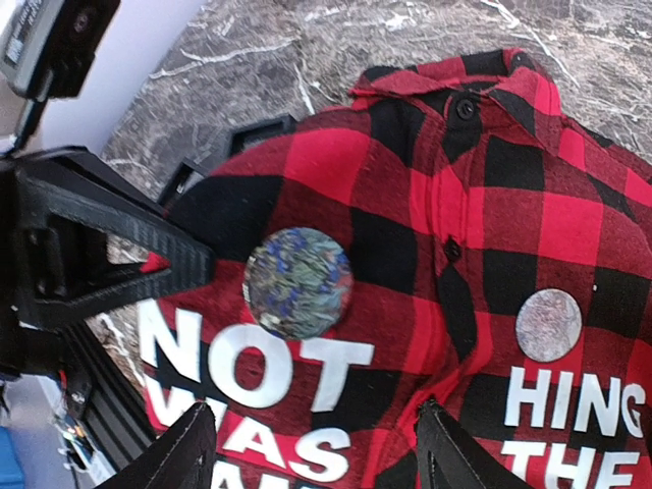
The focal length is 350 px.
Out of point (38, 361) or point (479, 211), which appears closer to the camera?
point (479, 211)

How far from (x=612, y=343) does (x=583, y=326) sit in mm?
23

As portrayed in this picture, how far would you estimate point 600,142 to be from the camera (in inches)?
7.20

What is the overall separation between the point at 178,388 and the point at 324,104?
10.46 inches

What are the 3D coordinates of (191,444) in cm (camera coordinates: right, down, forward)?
(-3.1, 4.9, 7.2)

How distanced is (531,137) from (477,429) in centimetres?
17.6

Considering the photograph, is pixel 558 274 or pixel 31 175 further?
pixel 558 274

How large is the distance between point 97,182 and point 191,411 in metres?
0.094

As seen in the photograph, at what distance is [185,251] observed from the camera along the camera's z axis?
0.388 ft

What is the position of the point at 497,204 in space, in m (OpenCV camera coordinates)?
(0.106, -0.024, 0.186)

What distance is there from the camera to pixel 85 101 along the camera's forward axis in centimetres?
44.5

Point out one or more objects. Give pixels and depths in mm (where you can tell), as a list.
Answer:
- brooch (297,282)
- pale grey disc (548,325): 167 mm

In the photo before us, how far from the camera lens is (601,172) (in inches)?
6.68

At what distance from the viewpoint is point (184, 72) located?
0.438 m

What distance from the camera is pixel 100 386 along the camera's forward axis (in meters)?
0.323

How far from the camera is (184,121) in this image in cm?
39.3

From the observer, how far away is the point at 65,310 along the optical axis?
11.3 centimetres

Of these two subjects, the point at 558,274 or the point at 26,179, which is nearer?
the point at 26,179
